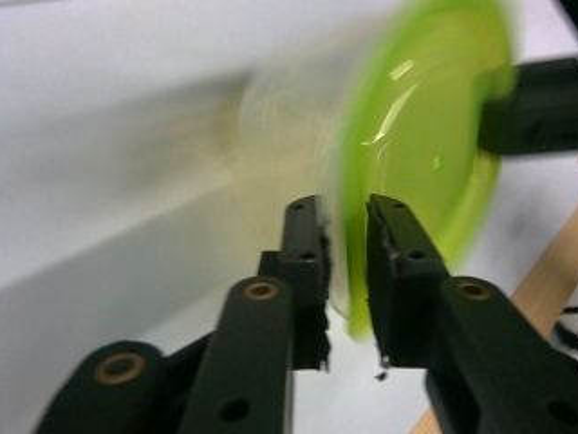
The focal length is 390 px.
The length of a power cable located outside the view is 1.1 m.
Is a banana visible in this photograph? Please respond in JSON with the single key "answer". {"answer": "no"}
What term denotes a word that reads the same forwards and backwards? A palindrome
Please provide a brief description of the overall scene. A black gripper reaches in from the bottom of the view, with the edge of a round, lime-green object between its jaws. A blurred, translucent shape appears beside the green object, and another black item meets it from the right. The background is a pale surface, with a strip of light wood in the lower right.
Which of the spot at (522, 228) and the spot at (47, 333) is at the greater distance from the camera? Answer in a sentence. Between the spot at (522, 228) and the spot at (47, 333), the greater distance from the camera belongs to the spot at (522, 228).
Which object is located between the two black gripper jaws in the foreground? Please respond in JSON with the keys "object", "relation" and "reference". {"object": "round lime-green object", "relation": "between", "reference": "black gripper jaws"}
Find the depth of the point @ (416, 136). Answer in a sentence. The camera is separated from the point @ (416, 136) by 125 mm.
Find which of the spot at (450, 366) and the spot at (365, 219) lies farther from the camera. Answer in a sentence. Out of the spot at (450, 366) and the spot at (365, 219), the one further from the camera is the spot at (365, 219).
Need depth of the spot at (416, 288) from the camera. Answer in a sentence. The estimated depth of the spot at (416, 288) from the camera is 72 mm.
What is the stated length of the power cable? The stated length of the power cable is 1.1 m.
